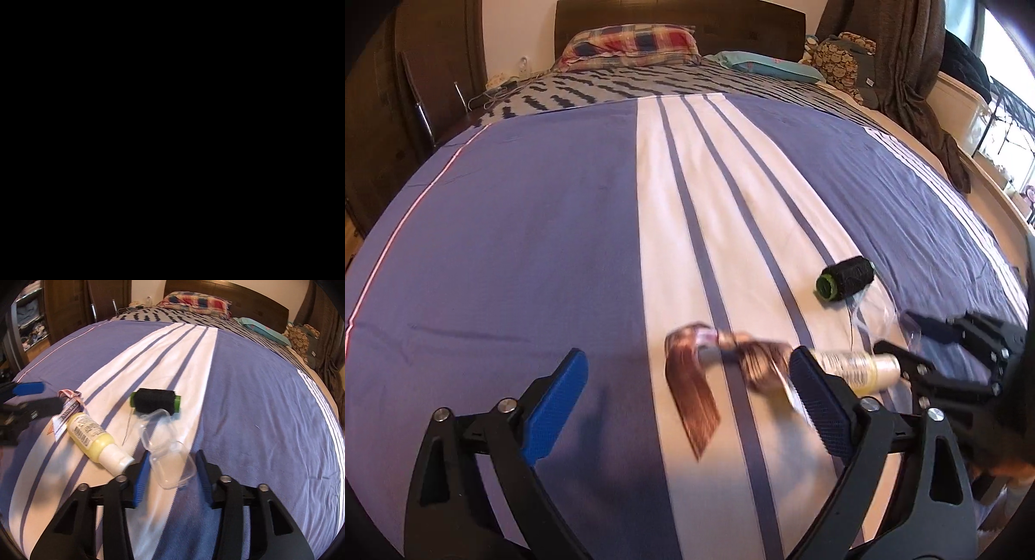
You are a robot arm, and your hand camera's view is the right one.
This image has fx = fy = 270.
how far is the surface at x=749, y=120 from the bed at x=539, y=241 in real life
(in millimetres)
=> Somewhere around 405 mm.
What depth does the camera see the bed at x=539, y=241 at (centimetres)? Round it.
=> That's 20 cm.
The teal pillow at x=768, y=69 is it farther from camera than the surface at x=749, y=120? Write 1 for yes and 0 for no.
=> 1
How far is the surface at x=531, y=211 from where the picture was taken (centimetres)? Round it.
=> Roughly 22 cm from the viewpoint.
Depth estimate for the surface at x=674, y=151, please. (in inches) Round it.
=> Roughly 12 in from the viewpoint.
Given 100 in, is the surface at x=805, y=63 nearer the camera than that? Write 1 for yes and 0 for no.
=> 1
